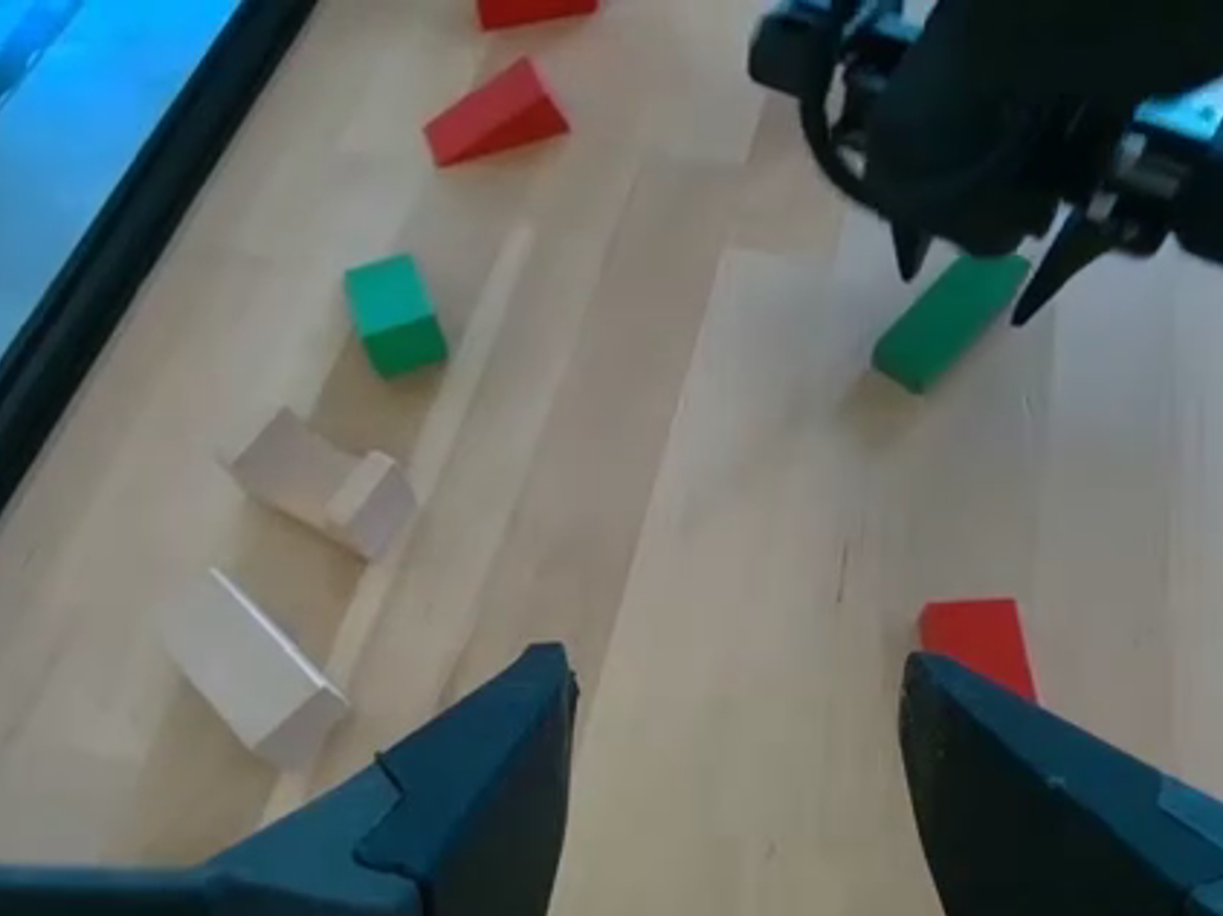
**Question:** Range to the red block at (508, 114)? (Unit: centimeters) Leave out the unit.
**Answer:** 43.3

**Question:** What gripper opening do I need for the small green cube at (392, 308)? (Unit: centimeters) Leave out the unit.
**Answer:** 3.1

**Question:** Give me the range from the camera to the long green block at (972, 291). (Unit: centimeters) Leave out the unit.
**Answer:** 38.0

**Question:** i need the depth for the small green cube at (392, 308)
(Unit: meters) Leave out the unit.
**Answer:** 0.375

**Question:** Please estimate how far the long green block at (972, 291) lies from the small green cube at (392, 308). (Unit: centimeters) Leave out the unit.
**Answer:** 23.4

